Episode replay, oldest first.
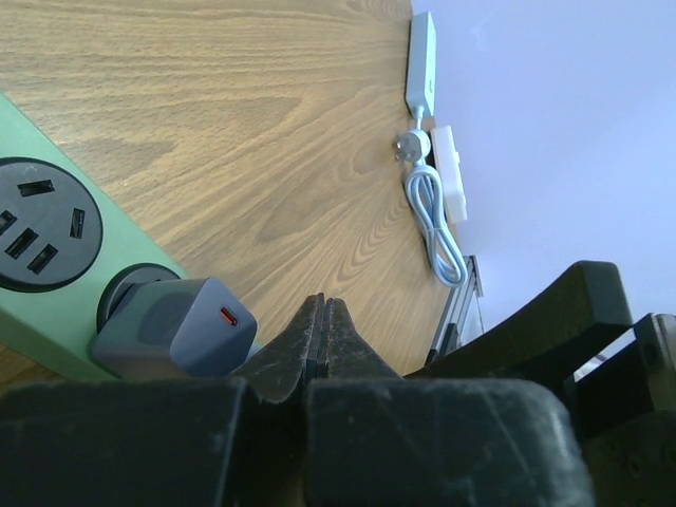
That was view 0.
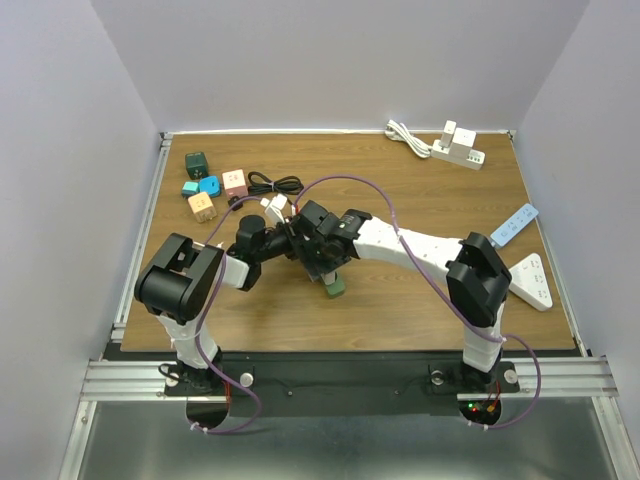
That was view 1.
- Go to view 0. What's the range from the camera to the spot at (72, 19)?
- I'd estimate 156 mm.
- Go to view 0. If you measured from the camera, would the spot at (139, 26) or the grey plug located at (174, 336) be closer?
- The nearer one is the grey plug located at (174, 336).
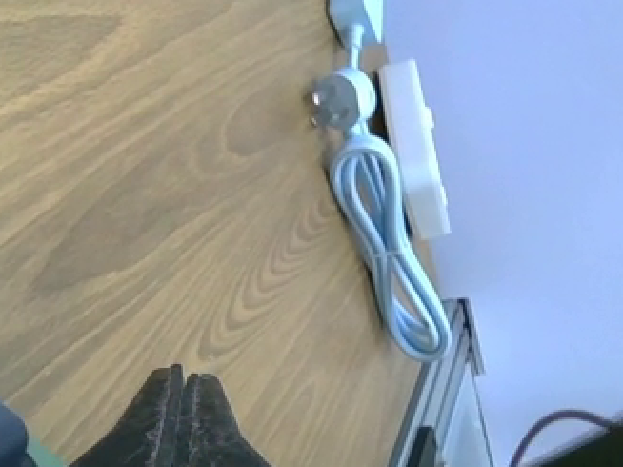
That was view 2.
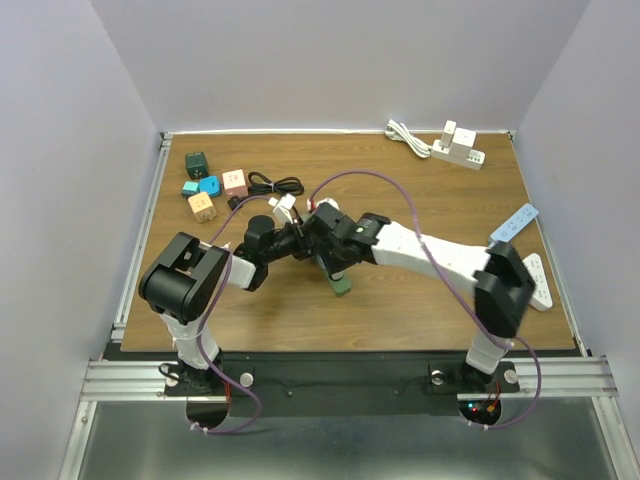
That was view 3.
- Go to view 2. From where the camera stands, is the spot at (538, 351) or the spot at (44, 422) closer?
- The nearer one is the spot at (44, 422).
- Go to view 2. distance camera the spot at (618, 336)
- The spot at (618, 336) sits about 784 mm away.
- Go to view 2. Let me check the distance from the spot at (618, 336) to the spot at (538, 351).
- Somewhere around 77 mm.
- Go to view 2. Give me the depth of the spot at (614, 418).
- It's roughly 821 mm from the lens.
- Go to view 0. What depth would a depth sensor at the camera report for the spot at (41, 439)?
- Approximately 31 mm.
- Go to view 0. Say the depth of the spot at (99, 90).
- I'd say 163 mm.
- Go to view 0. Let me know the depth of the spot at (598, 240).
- Its depth is about 705 mm.
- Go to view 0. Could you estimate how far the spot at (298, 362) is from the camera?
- Close to 87 mm.
